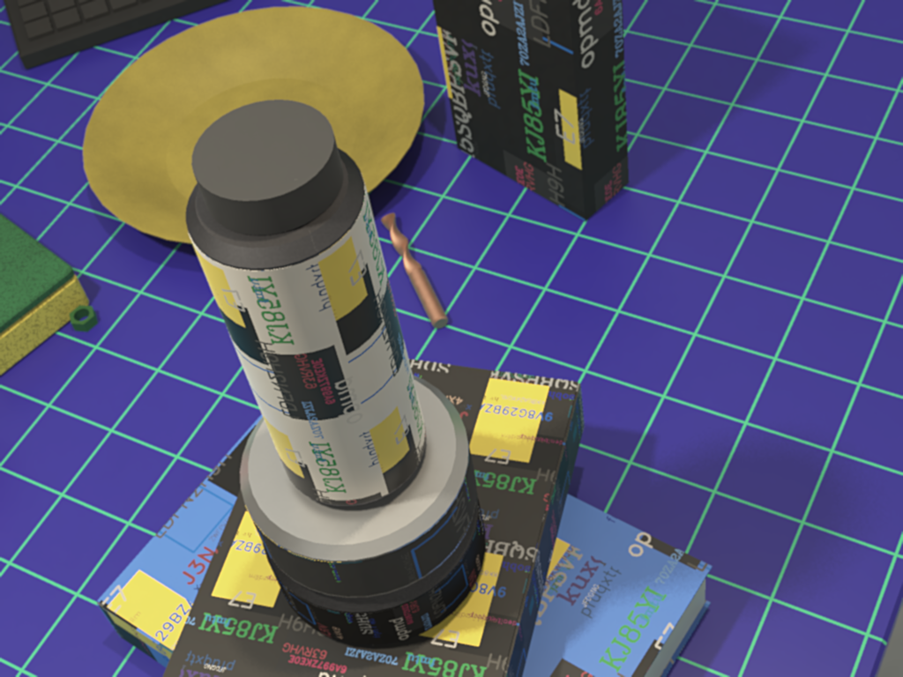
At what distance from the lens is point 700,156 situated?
0.757 m

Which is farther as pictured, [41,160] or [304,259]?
[41,160]

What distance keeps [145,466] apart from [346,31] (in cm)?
31.3

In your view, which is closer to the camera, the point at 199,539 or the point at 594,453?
the point at 199,539

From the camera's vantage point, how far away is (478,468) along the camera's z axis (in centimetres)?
56.6

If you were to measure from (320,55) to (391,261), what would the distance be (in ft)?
0.571

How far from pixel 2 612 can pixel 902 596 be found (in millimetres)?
405

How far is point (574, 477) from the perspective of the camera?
0.636m

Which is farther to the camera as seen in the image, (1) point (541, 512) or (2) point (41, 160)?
(2) point (41, 160)

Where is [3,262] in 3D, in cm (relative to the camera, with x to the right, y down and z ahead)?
(-24.2, -4.1, 73.1)

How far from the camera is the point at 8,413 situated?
0.704m

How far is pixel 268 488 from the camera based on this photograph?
48.9cm

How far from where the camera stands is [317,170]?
37.3 cm

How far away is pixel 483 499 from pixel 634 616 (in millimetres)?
77

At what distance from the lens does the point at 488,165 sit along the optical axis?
77.1 cm

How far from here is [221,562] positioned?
554mm

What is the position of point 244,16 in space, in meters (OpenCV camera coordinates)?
(-0.130, -0.202, 0.851)
